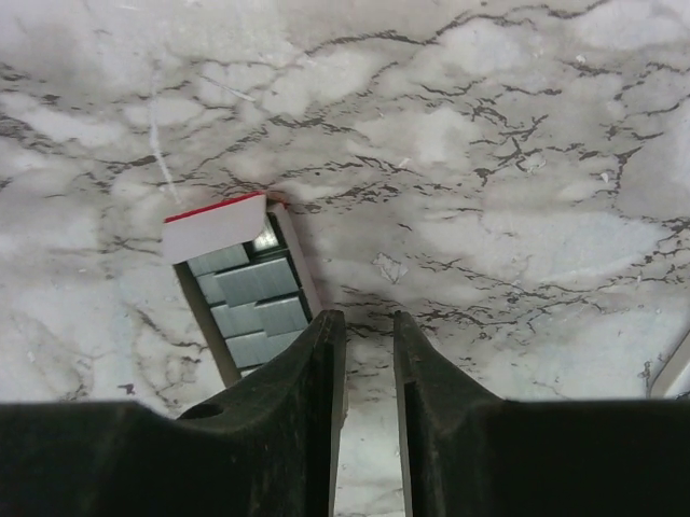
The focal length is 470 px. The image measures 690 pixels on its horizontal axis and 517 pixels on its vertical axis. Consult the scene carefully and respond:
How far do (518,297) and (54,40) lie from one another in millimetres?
163

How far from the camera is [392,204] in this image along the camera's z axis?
14.8cm

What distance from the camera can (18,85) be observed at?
15.1 centimetres

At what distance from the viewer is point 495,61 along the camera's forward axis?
0.423ft

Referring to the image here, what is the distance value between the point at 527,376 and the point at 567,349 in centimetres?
1.7

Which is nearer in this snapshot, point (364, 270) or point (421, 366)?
point (421, 366)

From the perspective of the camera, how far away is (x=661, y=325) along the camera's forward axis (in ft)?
0.493

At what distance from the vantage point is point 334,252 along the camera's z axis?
15.6 cm

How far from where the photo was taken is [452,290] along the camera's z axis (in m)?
0.156

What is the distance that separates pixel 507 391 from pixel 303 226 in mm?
95

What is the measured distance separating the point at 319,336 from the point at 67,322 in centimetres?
11.6

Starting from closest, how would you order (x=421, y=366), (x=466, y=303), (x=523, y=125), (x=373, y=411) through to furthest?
(x=421, y=366) → (x=523, y=125) → (x=466, y=303) → (x=373, y=411)

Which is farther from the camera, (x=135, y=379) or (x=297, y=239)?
(x=135, y=379)

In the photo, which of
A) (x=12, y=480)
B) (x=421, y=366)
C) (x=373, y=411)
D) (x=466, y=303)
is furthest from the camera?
(x=373, y=411)

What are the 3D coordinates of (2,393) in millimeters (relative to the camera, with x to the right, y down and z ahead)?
(-136, 54, 197)

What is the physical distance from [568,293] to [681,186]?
47mm

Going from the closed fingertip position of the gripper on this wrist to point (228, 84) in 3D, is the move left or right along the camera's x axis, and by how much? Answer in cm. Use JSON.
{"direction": "left", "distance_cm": 4.2}

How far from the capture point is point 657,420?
0.101ft

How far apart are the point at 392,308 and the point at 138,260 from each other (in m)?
0.089

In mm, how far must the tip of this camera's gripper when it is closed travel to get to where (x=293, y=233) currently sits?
36

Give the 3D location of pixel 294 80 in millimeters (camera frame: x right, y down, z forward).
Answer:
(-14, -52, 138)

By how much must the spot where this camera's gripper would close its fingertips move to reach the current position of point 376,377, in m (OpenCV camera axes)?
(0.004, 0.024, 0.023)

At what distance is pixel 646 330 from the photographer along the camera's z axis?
0.496 ft

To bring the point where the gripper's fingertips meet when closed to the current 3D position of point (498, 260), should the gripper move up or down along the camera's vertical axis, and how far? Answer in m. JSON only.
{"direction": "up", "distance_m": 0.019}

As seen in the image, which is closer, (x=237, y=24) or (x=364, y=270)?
(x=237, y=24)

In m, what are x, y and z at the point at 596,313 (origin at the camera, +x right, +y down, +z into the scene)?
(0.086, 0.019, 0.152)

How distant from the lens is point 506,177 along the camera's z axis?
140 mm
